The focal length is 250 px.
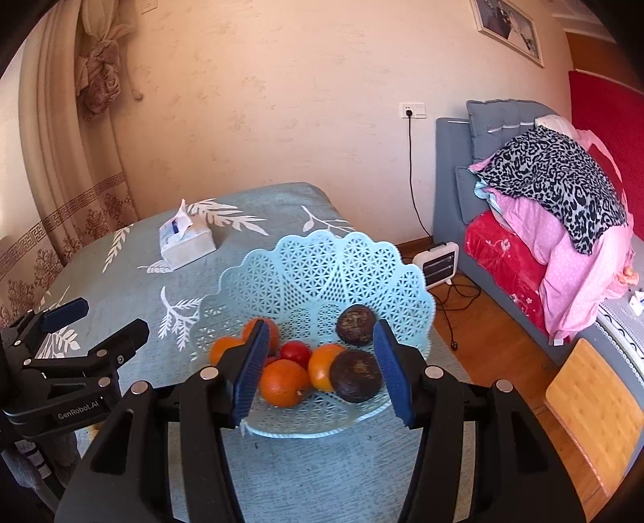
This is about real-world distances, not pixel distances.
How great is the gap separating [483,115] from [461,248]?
0.799 meters

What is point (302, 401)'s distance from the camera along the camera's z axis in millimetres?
183

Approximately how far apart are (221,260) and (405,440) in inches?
13.77

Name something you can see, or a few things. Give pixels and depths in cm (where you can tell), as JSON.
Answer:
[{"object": "small heater", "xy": [437, 264], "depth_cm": 121.1}, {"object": "red tomato", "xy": [295, 352], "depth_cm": 20.1}, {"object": "light blue lattice basket", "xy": [322, 266], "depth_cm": 28.3}, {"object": "wooden stool", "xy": [596, 402]}, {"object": "tissue box", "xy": [184, 241], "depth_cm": 36.5}]

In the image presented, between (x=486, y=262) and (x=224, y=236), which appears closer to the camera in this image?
(x=224, y=236)

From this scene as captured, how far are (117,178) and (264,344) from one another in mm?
1264

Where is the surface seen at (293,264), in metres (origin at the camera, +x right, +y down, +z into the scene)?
(-0.029, 0.000, 0.288)

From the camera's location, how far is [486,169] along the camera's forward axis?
1.035 meters

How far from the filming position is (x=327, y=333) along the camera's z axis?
238mm

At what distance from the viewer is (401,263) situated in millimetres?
225

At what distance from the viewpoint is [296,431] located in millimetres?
129

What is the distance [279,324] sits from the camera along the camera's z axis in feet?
0.858

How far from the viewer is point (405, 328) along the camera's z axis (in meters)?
0.197

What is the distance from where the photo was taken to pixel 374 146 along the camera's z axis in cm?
118.2

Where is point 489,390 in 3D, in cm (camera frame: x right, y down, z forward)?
(6.0, 4.4, 6.3)

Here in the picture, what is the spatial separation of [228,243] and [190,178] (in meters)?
0.849

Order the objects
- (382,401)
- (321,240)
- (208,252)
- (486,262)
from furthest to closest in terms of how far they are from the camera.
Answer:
(486,262) > (208,252) > (321,240) > (382,401)
